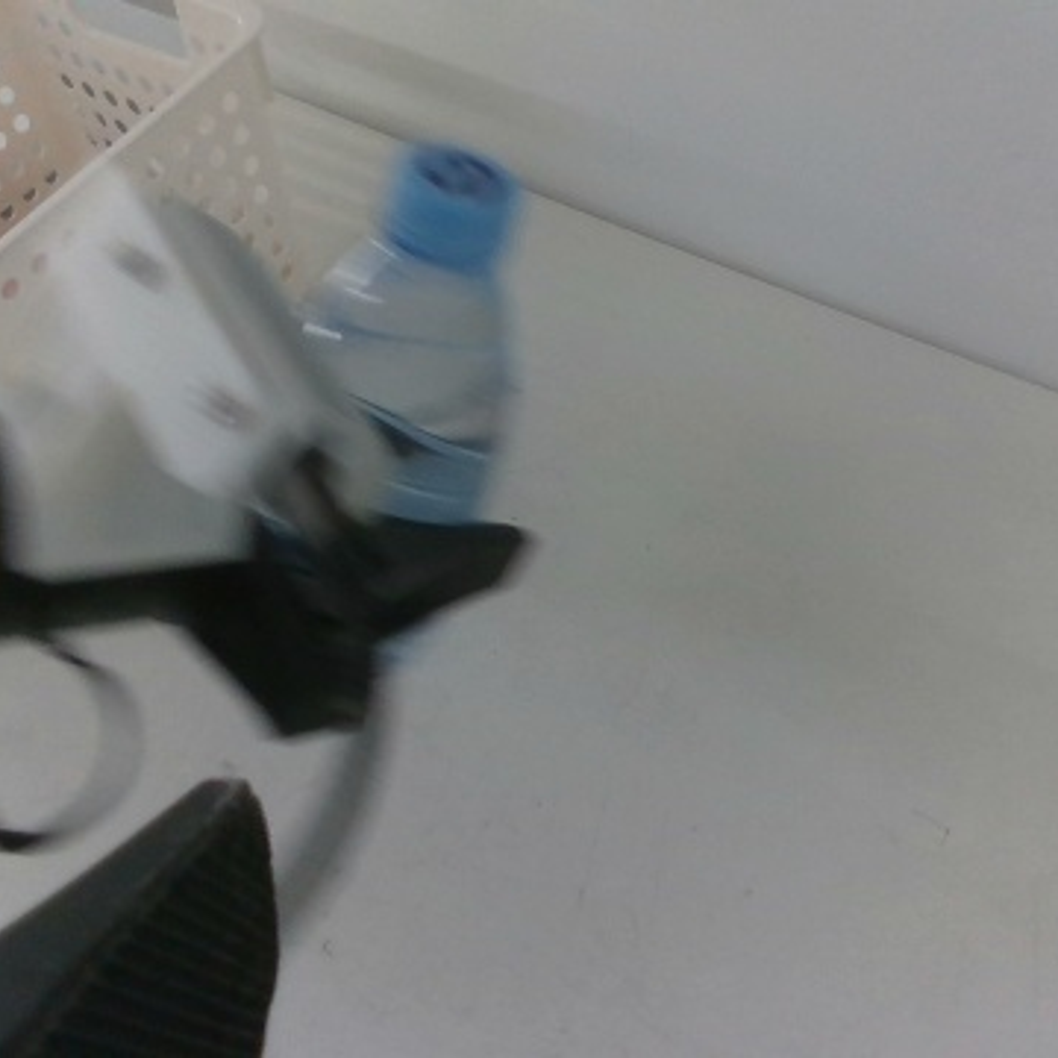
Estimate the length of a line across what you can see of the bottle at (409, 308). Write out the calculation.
Real size ≈ 9.7 cm
Edge pixels: (403, 515), (414, 148)
Apparent size = √((414 − 403)² + (515 − 148)²) = 367 px
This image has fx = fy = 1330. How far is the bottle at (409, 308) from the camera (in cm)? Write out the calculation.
Depth = focal length × real size ÷ apparent size = 1330 × 9.7 ÷ 367 = 35.2 cm
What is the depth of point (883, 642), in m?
0.525
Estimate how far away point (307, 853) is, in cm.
48.8
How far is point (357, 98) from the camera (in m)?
0.749
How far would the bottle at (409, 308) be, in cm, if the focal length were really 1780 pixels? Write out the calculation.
Depth = focal length × real size ÷ apparent size = 1780 × 9.7 ÷ 367 = 47.0 cm
